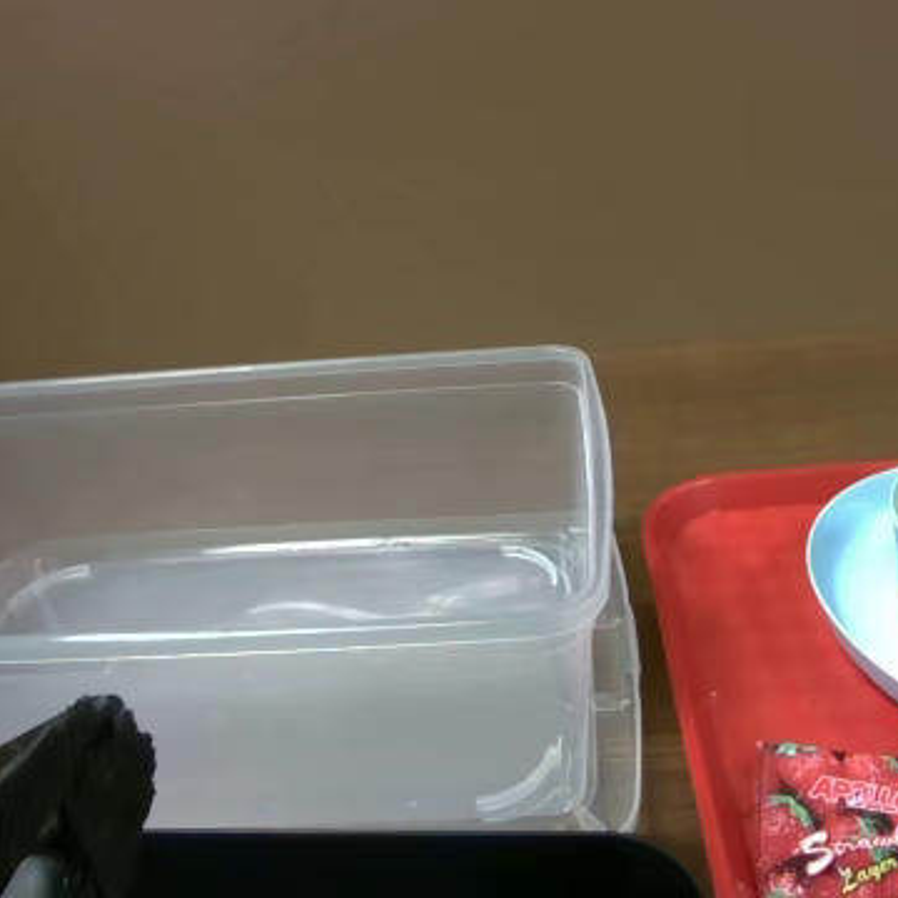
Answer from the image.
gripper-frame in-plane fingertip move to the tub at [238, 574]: Left by 148 millimeters, down by 158 millimeters.
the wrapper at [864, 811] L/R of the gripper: Right.
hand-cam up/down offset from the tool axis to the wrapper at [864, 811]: Down by 147 millimeters.
